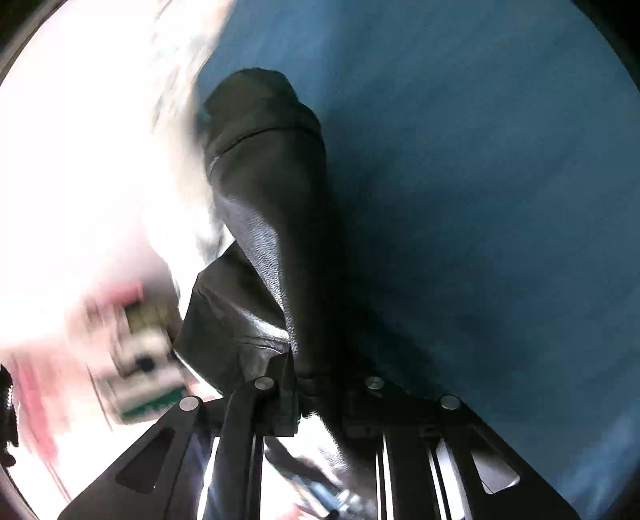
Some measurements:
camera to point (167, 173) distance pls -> Roughly 10 in from the viewpoint.
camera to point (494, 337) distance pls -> Roughly 4 in from the viewpoint.
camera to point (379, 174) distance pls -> Roughly 5 in from the viewpoint.
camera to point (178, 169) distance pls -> Roughly 10 in from the viewpoint.
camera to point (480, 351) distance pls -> Roughly 5 in from the viewpoint.
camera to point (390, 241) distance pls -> Roughly 6 in from the viewpoint.
